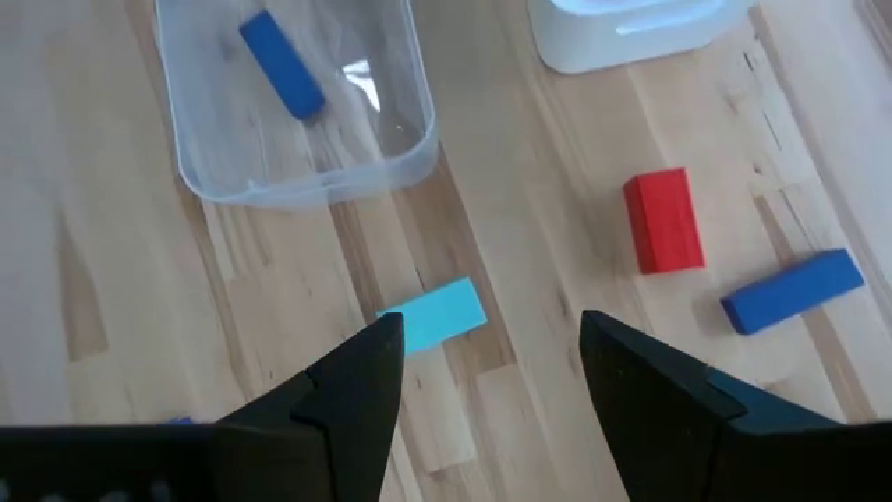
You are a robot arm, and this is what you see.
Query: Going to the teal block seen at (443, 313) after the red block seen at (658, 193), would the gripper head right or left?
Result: left
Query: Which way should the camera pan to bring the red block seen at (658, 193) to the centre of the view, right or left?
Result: right
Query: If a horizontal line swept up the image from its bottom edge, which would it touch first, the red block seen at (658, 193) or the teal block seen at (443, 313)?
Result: the teal block
